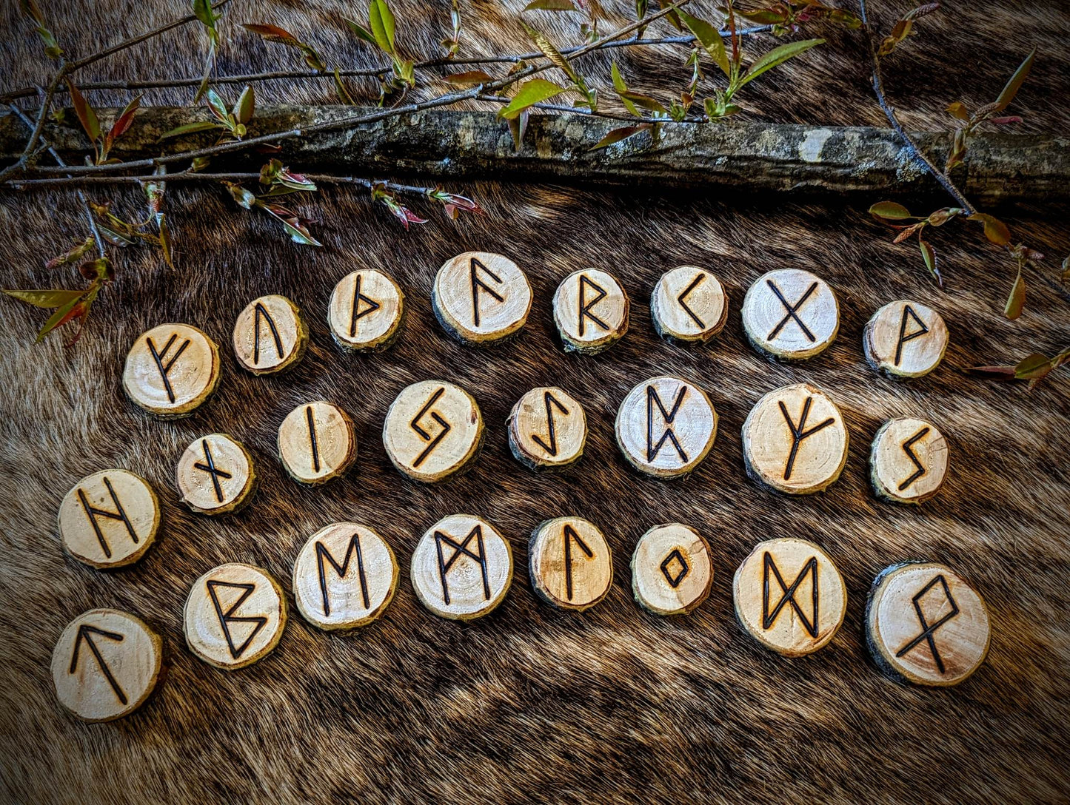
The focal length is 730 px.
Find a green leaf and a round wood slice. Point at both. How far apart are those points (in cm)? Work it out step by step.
Green leaf: pixel (778, 58), depth ≈ 19.9 cm
Round wood slice: pixel (927, 624), depth ≈ 20.4 cm
Gap across the image ≈ 16.1 cm
Depth gap = 20.4 - 19.9 = 0.5 cm
Straight-line distance = sqrt(gap across the image^2 + depth gap^2) = sqrt(16.1^2 + 0.5^2) = 16.1 cm
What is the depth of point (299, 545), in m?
0.211
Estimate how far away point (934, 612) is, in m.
0.205
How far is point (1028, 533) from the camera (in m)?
0.217
